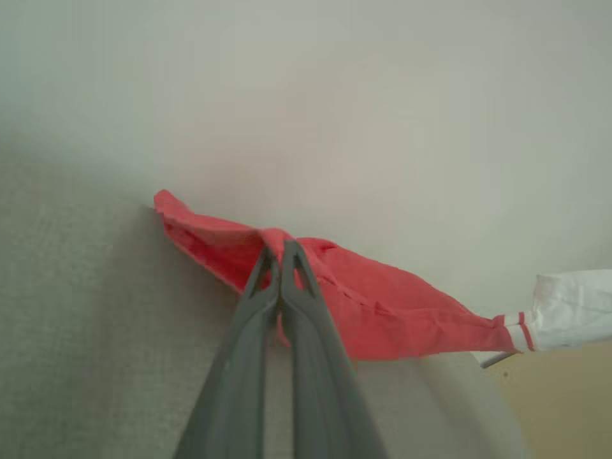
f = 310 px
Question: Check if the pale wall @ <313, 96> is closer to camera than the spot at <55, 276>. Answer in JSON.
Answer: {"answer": false}

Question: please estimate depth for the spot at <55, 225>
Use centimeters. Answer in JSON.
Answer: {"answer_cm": 17.0}

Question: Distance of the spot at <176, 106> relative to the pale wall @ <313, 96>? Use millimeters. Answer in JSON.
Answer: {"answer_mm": 149}

